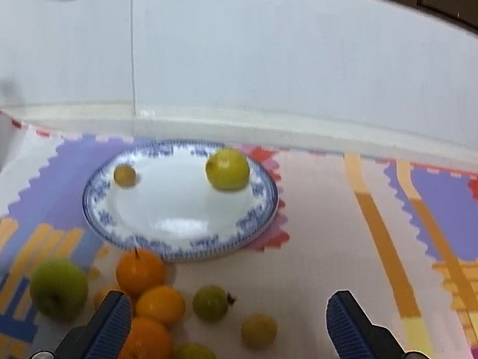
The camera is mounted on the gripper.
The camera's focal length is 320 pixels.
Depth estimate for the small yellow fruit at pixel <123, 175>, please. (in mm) 359 mm.
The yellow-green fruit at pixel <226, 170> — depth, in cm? 35.0 cm.
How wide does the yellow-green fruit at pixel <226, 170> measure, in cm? 5.1 cm.
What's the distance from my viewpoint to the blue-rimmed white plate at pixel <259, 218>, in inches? 12.8 in.
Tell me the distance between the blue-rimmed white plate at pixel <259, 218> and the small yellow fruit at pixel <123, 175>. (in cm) 16.4 cm.
